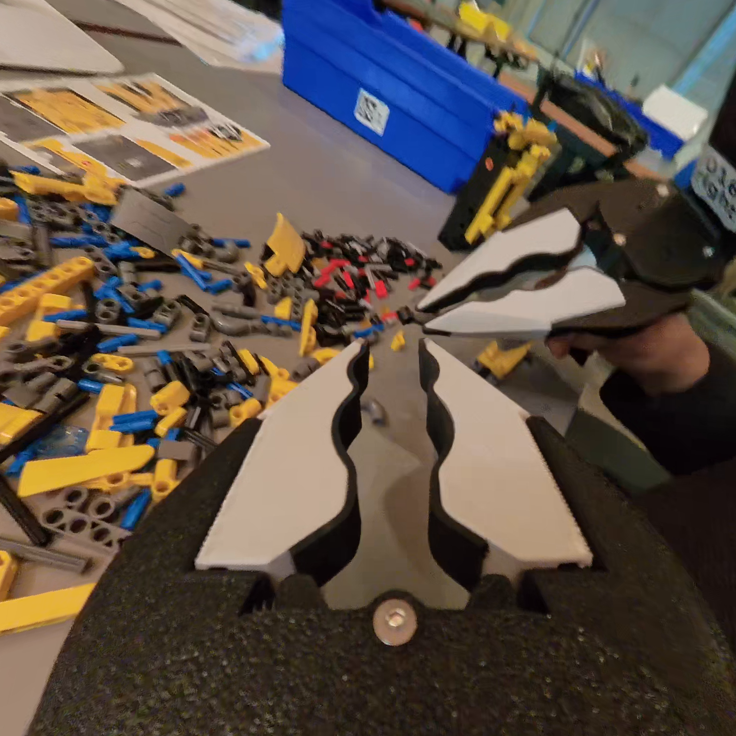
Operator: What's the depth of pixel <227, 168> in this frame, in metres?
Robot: Close to 0.335m.
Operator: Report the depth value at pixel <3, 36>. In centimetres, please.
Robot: Looks like 33.5cm.
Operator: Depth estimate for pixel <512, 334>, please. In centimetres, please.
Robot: 19.4cm, roughly.
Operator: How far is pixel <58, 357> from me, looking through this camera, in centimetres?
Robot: 17.3cm from the camera.
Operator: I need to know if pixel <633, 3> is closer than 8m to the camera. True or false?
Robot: True
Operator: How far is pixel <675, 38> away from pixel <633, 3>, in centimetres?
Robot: My estimate is 68.0cm.
